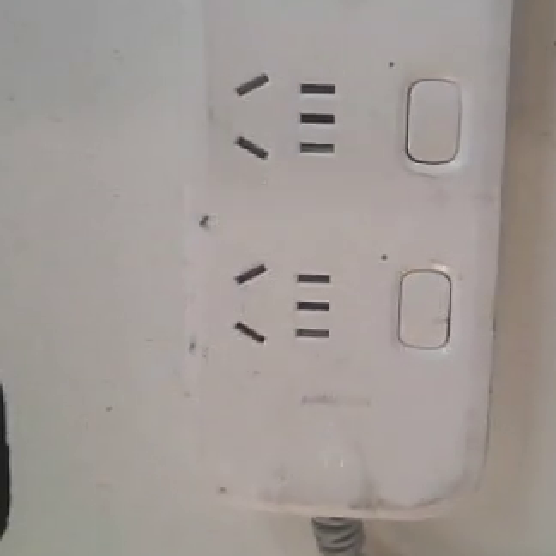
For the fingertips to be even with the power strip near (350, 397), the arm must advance 5.9 cm.
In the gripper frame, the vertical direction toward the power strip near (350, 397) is down.
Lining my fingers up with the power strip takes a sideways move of 0.7 cm right.
